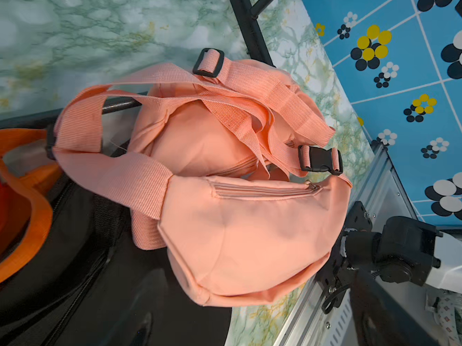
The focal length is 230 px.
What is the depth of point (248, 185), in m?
0.23
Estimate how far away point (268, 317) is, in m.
0.34
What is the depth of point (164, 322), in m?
0.08
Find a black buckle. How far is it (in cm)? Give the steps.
Location: (320, 160)
Opposite edges: (298, 157), (342, 162)
Size in pixels = sqrt((342 - 298)^2 + (162 - 157)^2) = 44 px
Actual size ≈ 6.2 cm
Distance = focal length * actual size / size in pixels = 230 * 6.2 / 44 = 32.4 cm
